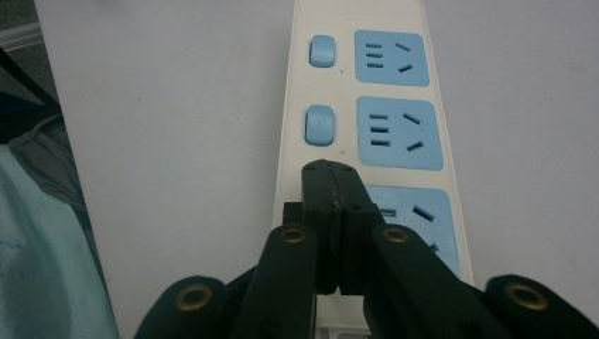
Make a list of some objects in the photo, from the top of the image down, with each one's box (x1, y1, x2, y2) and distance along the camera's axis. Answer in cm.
- white power strip: [273, 0, 473, 338], 13.6 cm
- light blue cloth: [0, 145, 117, 339], 18.2 cm

